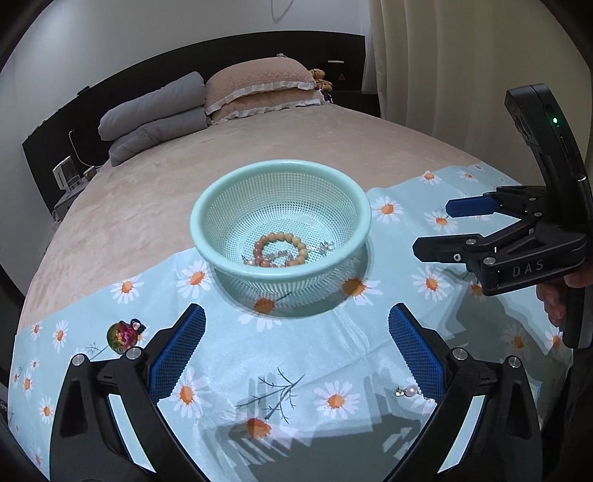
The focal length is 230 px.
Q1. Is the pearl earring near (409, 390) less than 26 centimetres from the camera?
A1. Yes.

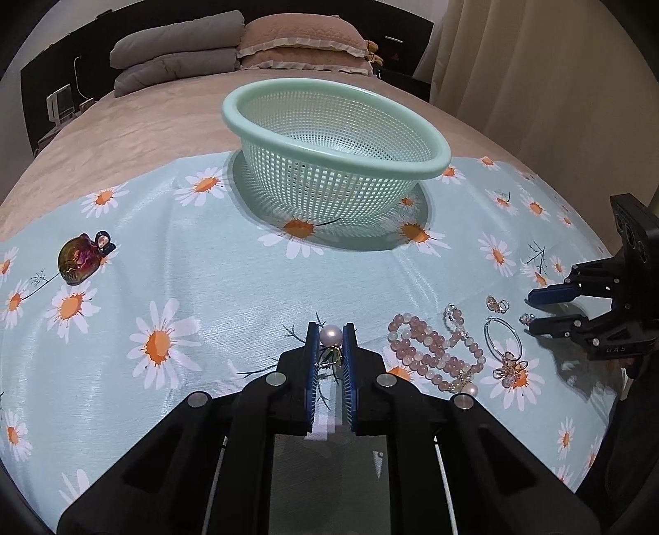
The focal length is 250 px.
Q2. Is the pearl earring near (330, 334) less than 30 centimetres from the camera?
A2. Yes.

